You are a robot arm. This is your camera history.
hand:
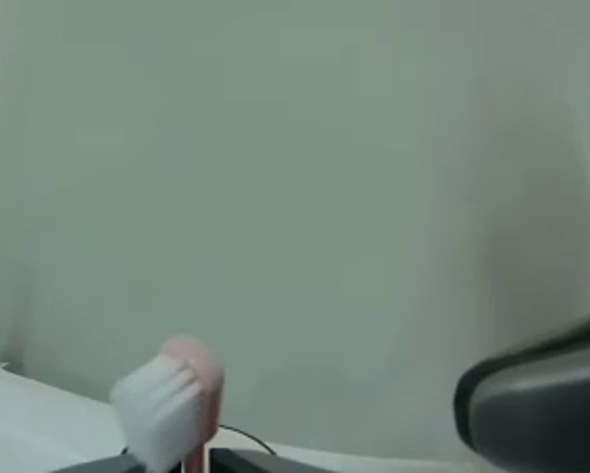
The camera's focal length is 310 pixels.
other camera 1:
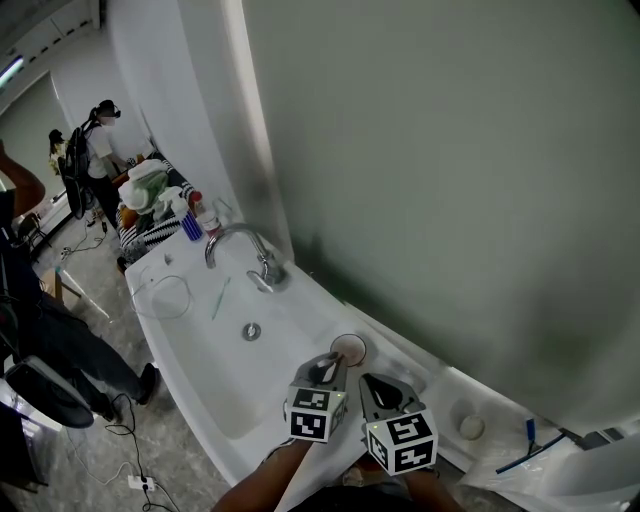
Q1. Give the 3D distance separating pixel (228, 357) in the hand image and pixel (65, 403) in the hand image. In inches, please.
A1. approx. 8.2 inches

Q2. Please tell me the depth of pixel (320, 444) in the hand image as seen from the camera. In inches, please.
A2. approx. 14.4 inches

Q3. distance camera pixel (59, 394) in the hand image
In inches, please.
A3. approx. 7.4 inches

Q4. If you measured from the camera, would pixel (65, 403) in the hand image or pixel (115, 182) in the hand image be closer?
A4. pixel (65, 403) in the hand image

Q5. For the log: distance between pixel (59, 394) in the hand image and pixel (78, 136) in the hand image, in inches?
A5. approx. 13.8 inches

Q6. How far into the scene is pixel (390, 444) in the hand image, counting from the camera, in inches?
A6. approx. 14.6 inches

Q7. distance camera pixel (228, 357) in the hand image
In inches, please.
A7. approx. 14.3 inches

